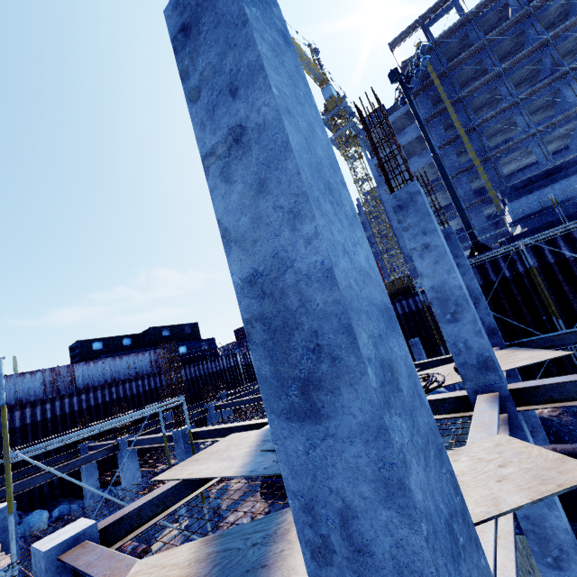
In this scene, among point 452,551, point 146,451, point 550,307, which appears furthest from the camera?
point 146,451

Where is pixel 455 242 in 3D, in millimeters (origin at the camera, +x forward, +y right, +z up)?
(9680, 5611, 1528)

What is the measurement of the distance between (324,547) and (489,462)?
2.59 m

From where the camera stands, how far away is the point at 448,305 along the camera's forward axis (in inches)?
212

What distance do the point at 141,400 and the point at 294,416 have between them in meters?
26.6

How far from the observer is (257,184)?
1.51 meters

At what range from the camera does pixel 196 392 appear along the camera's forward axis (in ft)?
89.6

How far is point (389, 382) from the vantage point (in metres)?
1.27

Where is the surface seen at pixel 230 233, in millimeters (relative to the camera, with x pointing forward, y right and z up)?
(1627, -328, 313)

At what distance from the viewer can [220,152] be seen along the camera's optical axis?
5.51 feet

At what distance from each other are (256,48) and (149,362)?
30190mm

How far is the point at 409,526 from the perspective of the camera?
41.4 inches

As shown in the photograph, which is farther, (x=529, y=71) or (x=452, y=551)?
(x=529, y=71)

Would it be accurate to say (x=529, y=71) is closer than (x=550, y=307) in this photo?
No

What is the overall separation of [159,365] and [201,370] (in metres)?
4.03

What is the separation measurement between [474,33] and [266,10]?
47.0 m

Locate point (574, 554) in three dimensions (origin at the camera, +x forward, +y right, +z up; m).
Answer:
(4.38, 4.34, -4.04)

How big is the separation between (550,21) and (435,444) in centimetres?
5068

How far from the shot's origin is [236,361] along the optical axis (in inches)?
1281

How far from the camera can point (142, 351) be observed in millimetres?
27406

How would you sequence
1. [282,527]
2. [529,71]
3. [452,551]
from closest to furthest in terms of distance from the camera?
[452,551] < [282,527] < [529,71]

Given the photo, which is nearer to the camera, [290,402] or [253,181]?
[290,402]

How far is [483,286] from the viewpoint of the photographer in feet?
42.3
